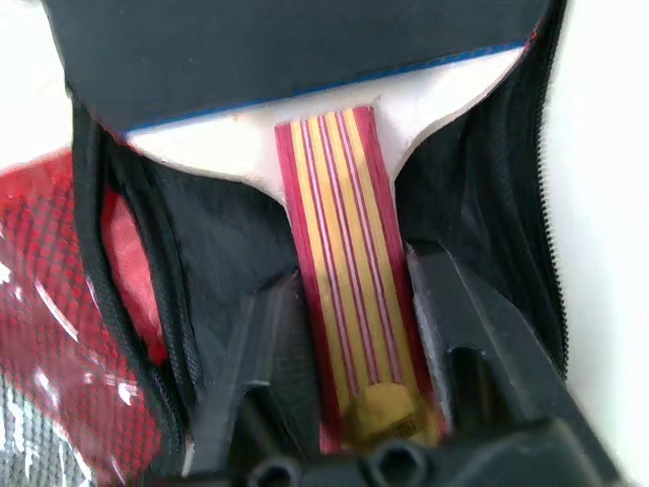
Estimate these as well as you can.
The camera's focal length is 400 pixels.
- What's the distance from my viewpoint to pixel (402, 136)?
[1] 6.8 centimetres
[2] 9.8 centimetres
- [2] 9.8 centimetres
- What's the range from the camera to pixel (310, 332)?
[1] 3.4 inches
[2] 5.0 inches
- [1] 3.4 inches
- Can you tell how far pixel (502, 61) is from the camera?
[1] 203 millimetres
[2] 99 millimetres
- [2] 99 millimetres
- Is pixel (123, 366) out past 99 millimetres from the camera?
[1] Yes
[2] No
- [1] Yes
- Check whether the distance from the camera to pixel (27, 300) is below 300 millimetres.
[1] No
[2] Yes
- [2] Yes
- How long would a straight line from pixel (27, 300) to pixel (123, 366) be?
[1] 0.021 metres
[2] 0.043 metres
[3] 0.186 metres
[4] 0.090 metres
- [2] 0.043 metres
